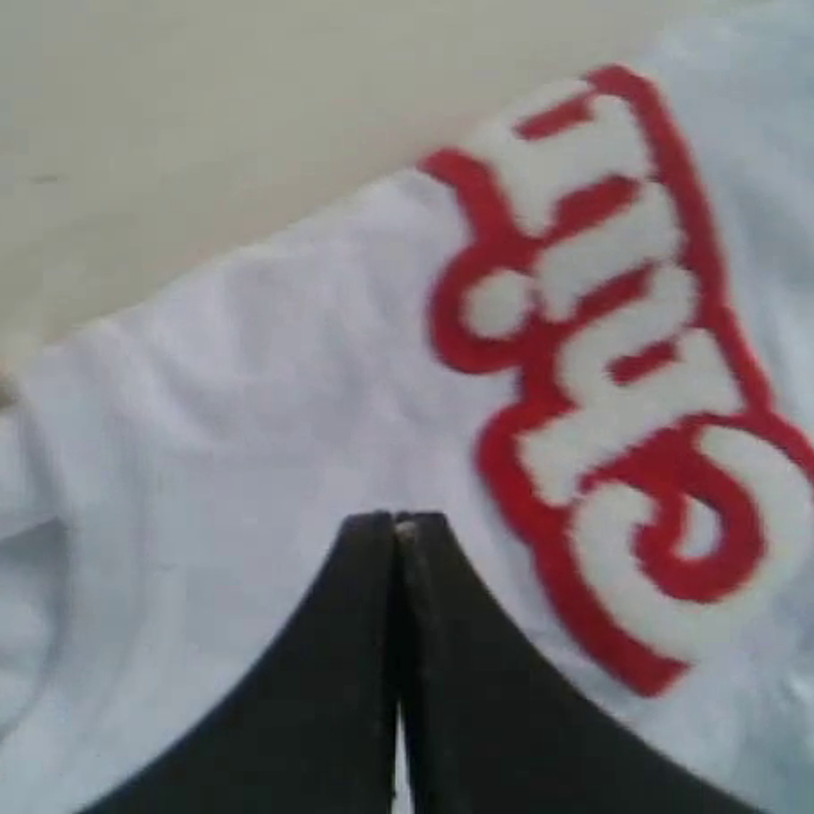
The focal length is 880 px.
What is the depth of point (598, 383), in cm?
26.1
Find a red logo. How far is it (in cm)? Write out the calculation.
Location: (666, 500)
Endpoints: (501, 120), (725, 637)
Size in pixels = √((725 − 501)² + (637 − 120)²) = 563 px
True size ≈ 16.5 cm
Depth = focal length × true size ÷ size in pixels = 880 × 16.5 ÷ 563 = 25.8 cm
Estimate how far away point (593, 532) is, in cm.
25.3
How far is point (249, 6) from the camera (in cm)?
26.5
